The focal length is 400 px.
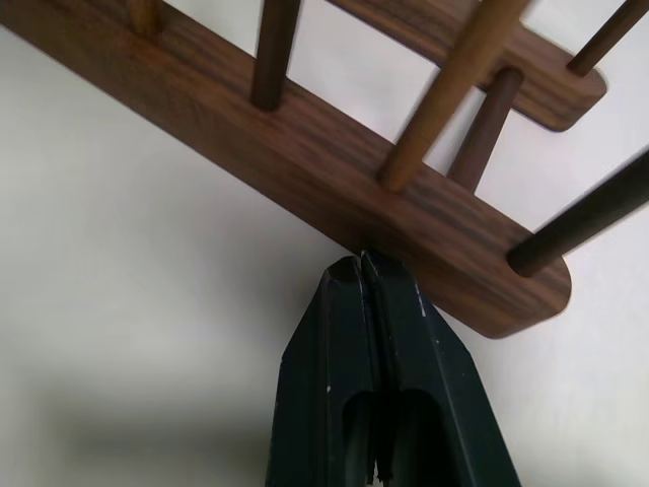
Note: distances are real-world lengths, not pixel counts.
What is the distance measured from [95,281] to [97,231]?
0.01m

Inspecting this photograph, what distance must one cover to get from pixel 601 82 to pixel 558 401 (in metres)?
0.13

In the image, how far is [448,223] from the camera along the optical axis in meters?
0.09

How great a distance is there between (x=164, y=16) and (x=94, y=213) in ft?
0.18

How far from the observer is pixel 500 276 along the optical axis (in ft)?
0.30

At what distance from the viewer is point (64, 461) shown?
0.08 m

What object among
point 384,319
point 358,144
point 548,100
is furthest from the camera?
point 548,100

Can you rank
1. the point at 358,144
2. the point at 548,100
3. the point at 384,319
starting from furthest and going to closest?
the point at 548,100
the point at 358,144
the point at 384,319

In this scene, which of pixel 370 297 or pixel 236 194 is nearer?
pixel 370 297

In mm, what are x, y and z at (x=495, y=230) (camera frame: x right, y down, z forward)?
(41, -3, 94)

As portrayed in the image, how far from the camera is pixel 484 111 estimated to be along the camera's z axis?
14.1cm

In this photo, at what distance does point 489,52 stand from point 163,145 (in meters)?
0.09

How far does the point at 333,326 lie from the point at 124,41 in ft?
0.29

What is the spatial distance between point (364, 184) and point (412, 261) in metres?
0.02

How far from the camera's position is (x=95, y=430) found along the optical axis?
8.0 cm

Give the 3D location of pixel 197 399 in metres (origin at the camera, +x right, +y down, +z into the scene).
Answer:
(-0.027, 0.034, 0.087)

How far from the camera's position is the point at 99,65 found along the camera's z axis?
0.11 meters

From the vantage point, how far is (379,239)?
9.5 cm

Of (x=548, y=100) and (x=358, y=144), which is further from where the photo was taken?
(x=548, y=100)

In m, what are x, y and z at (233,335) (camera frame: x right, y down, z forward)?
(-0.020, 0.022, 0.095)

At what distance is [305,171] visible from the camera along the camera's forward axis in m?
0.09

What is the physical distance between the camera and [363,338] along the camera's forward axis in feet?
0.21

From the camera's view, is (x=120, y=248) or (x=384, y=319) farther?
(x=120, y=248)
